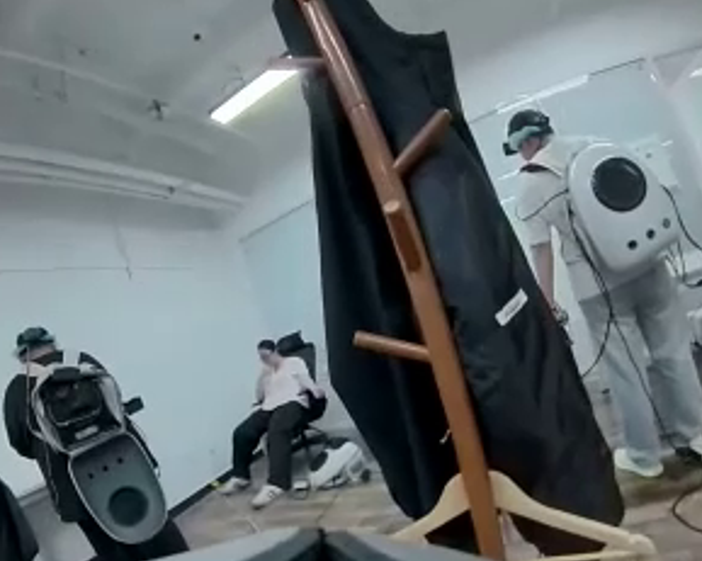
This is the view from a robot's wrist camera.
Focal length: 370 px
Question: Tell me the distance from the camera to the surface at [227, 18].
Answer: Maybe 9.5 feet.

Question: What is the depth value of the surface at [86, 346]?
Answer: 8.0 feet from the camera.

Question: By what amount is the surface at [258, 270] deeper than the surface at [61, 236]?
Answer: by 5.4 feet

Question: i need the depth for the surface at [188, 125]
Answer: 11.6 feet.

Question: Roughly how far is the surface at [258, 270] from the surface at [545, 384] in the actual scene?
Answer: Around 13.3 feet.

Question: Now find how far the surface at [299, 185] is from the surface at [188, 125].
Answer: It comes to 4.3 feet.

